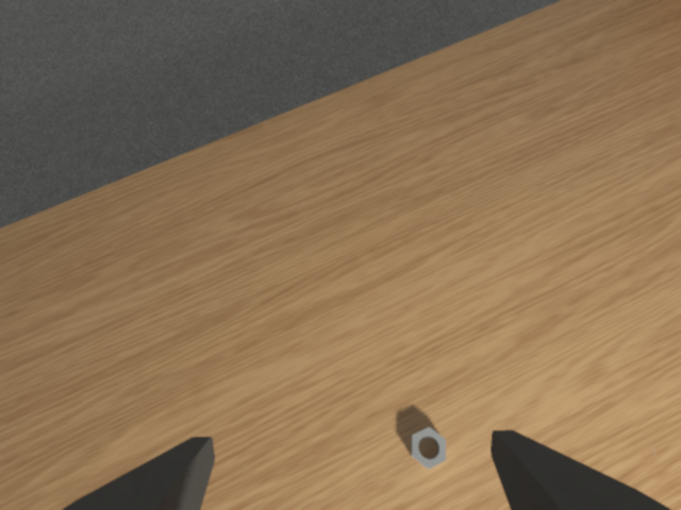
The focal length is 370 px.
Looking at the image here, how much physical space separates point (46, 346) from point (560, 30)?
3.157ft

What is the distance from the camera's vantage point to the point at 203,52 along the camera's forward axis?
2.302 m

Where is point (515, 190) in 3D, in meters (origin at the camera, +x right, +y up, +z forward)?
(0.243, 0.089, 0.516)

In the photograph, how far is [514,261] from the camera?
46.5 cm

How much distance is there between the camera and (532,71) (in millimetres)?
629

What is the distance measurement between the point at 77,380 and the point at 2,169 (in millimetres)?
2218

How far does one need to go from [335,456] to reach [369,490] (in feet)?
0.148

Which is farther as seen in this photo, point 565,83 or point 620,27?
point 620,27

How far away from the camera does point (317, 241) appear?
514mm

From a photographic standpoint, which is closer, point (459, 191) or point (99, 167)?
point (459, 191)

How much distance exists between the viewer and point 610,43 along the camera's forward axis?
64.1cm

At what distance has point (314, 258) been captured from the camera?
1.646ft

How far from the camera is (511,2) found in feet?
7.135

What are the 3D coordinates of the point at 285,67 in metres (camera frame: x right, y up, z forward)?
(-0.314, 1.076, 2.129)

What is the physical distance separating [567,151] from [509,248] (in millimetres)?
192

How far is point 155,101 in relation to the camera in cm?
211.8

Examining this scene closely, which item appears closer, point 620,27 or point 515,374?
point 515,374
